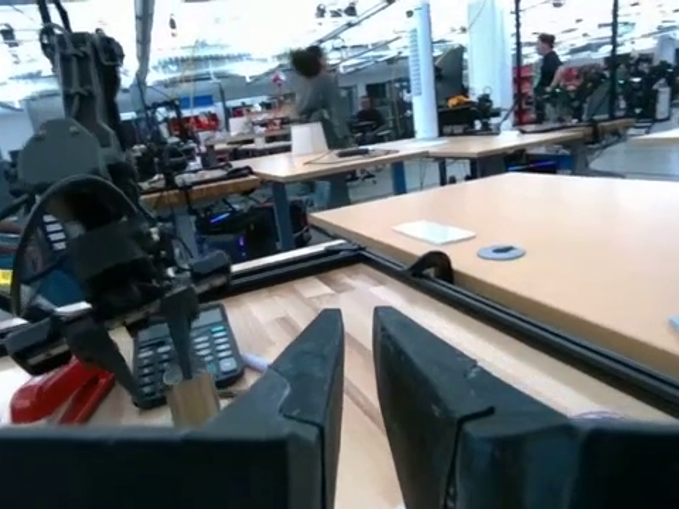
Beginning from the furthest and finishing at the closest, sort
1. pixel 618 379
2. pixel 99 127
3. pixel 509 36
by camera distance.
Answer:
pixel 509 36 > pixel 99 127 > pixel 618 379

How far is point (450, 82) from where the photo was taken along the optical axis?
4552 mm

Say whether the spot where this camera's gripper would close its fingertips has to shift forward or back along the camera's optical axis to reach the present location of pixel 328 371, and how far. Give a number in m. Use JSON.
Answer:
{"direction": "back", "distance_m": 0.037}

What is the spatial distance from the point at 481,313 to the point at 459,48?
15.060ft

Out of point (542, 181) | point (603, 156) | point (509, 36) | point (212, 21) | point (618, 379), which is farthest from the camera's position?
point (212, 21)

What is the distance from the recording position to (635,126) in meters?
3.079

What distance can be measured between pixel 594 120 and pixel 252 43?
374.8 cm

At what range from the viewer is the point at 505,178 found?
1.424 m

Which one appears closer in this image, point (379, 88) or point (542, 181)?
point (542, 181)

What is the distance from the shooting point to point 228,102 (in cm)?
525.6

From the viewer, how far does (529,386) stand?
0.425 m

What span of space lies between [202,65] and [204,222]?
2897mm

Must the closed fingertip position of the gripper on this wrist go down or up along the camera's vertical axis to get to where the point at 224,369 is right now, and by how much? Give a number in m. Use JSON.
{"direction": "down", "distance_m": 0.105}

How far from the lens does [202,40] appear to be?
198.09 inches

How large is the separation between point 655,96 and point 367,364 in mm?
3821

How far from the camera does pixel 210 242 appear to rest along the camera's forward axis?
9.913ft

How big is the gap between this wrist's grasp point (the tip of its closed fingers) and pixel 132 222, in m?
0.299

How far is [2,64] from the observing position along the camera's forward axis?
15.028 ft

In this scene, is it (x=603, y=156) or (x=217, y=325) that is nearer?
(x=217, y=325)

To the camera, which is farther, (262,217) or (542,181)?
(262,217)

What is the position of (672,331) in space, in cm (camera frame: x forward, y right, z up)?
(47.3, 33.2, -7.7)

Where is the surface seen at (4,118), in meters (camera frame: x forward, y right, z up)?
(4.591, -3.478, 1.420)

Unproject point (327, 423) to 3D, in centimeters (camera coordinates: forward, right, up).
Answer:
(6.3, -0.2, -2.3)

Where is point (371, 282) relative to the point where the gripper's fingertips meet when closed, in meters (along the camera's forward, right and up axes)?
(0.627, 0.044, -0.025)

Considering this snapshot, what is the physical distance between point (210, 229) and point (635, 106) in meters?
3.084

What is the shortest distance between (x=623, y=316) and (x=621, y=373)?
0.137 m

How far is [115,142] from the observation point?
0.449m
